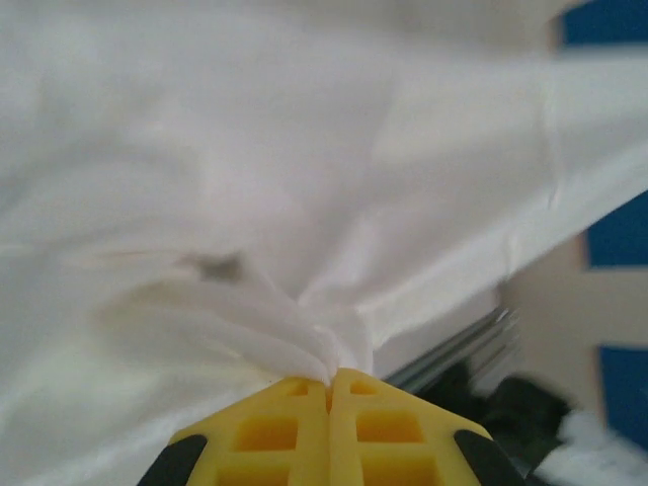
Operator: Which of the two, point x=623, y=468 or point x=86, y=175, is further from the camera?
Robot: point x=623, y=468
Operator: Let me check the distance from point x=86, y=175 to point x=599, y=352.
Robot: 75.5 cm
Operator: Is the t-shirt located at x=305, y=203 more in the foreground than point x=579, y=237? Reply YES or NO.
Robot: YES
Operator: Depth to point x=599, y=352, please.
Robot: 64.6 cm
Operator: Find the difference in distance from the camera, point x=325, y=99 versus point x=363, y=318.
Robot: 5.3 cm
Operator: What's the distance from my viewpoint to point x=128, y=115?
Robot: 29.4 cm
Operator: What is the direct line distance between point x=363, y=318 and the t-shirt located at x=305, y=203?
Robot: 11.5 cm
